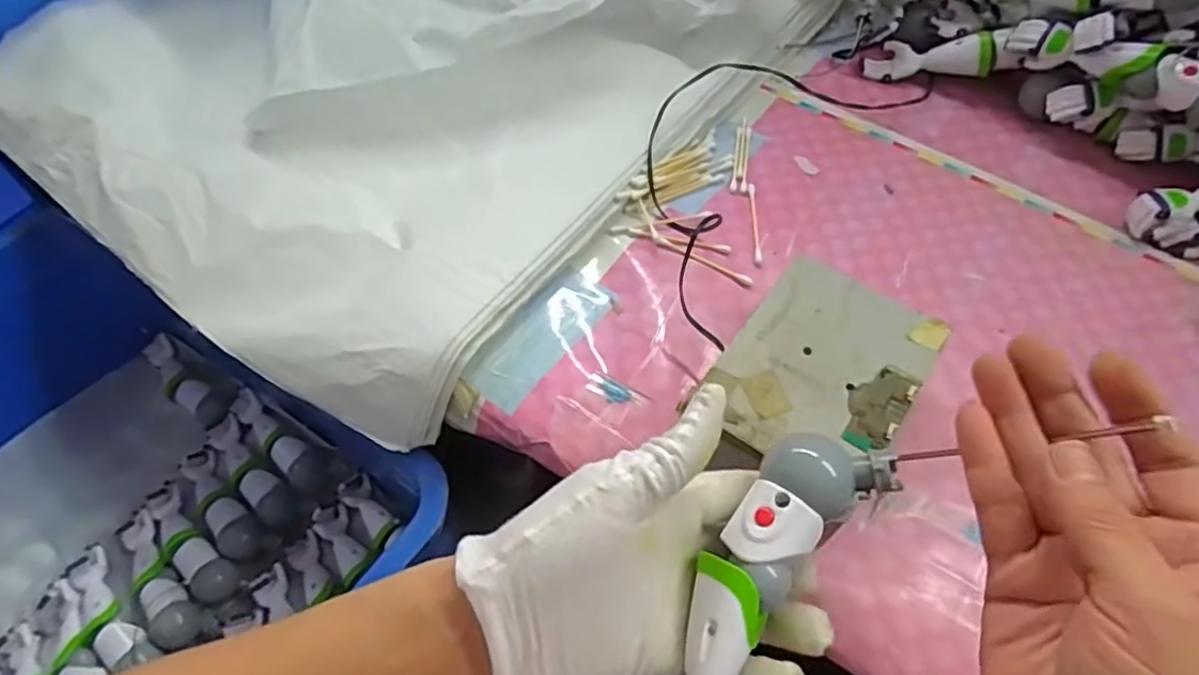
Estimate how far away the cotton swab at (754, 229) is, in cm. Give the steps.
Edges: (749, 182), (758, 266)
True size ≈ 5.8 cm
Size in the image = √((758 − 749)² + (266 − 182)²) = 84 px
Focal length ≈ 670 px
Depth = focal length × true size / size in the image = 670 × 5.8 / 84 = 46.3 cm
